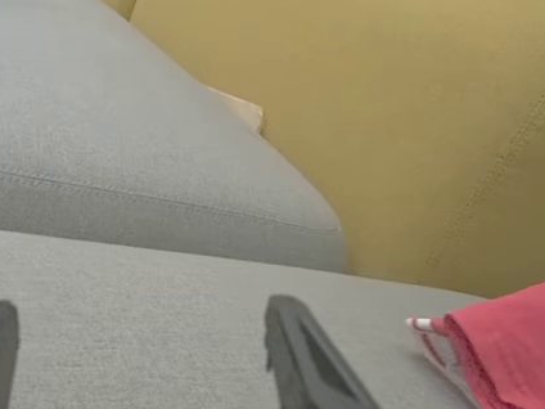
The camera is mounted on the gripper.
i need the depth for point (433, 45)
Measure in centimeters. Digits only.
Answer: 82.9
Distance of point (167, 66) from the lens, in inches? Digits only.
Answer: 41.7
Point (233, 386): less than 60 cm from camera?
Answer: Yes
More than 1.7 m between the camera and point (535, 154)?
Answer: No
